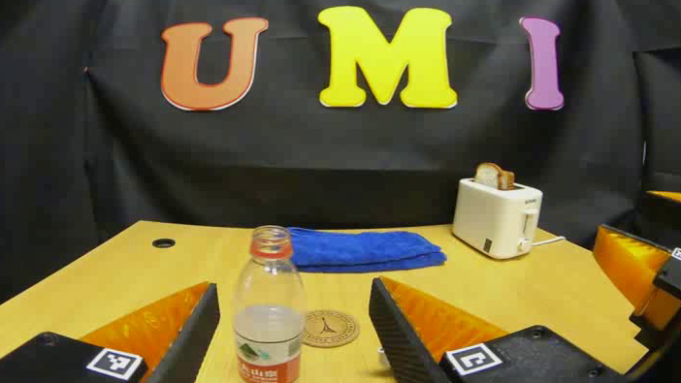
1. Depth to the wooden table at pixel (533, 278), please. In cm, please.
49.5 cm.
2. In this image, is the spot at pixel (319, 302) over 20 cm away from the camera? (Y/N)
Y.
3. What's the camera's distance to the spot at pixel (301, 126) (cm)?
71.1 cm.
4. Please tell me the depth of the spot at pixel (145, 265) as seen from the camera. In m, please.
0.483 m.
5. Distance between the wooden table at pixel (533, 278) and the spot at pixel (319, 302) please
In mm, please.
405 mm.
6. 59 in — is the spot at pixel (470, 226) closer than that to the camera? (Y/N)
Y.
